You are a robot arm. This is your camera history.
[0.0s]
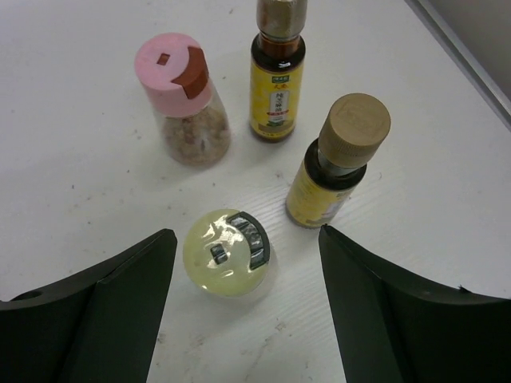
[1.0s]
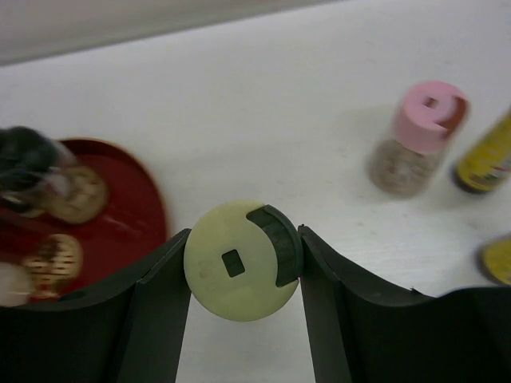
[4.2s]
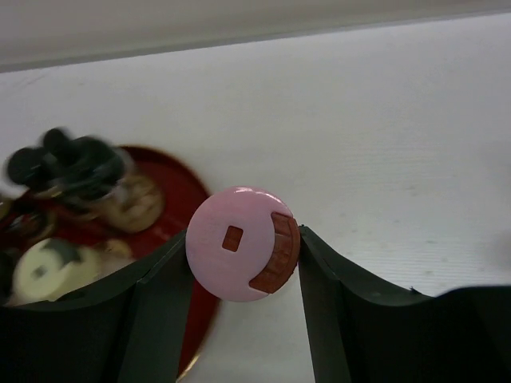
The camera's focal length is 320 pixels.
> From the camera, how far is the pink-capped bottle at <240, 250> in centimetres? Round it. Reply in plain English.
Maybe 12 centimetres.
